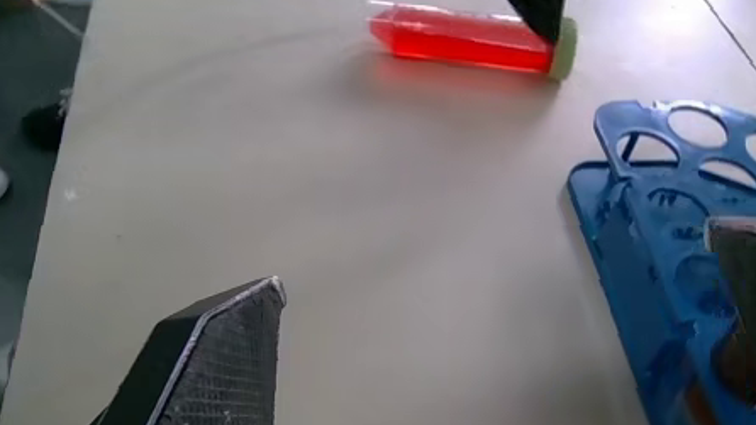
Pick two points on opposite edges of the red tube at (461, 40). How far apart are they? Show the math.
Actual span: about 10.9 cm
Edge pixels: (372, 32), (573, 50)
Span in the image = sqrt((573 - 372)^2 + (50 - 32)^2) = 202 px
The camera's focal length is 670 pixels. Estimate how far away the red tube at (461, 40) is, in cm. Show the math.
Distance = focal length * actual span / span in the image = 670 * 10.9 / 202 = 36.2 cm
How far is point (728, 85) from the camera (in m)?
0.412
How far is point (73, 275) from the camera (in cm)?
25.7
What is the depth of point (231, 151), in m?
0.308
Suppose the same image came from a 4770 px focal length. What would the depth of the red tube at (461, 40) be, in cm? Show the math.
Distance = focal length * actual span / span in the image = 4770 * 10.9 / 202 = 257.4 cm
